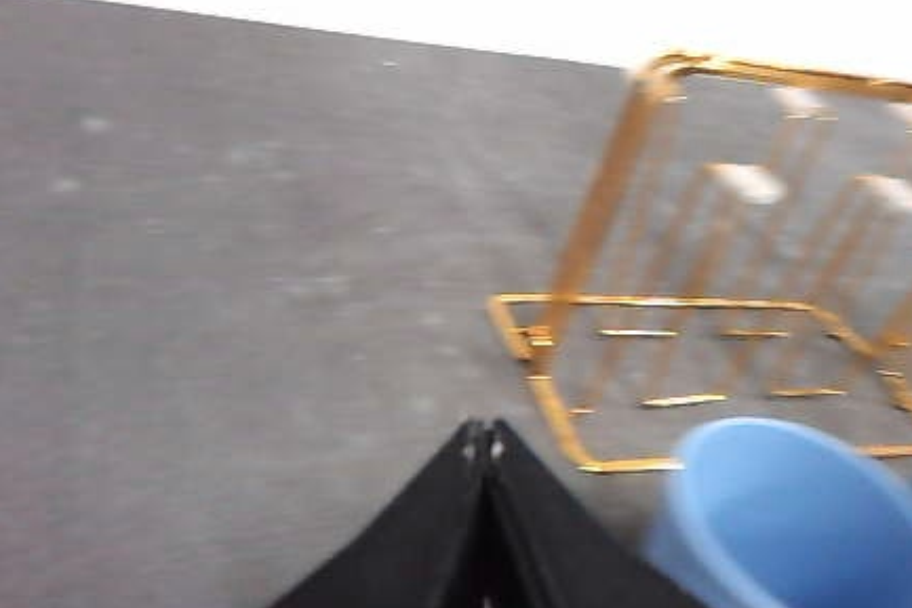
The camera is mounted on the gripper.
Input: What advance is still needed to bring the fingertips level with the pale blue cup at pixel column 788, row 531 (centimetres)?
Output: about 15.3 centimetres
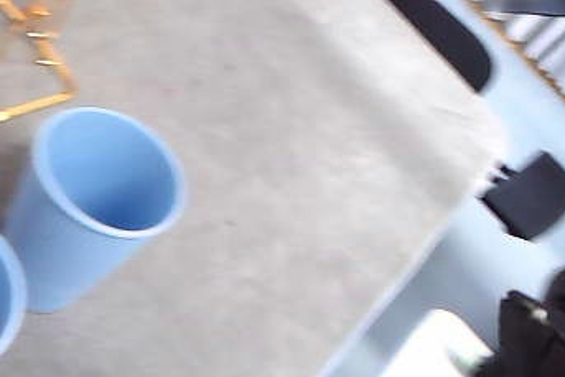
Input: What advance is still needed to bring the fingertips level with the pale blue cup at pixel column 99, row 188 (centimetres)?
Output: about 29.7 centimetres
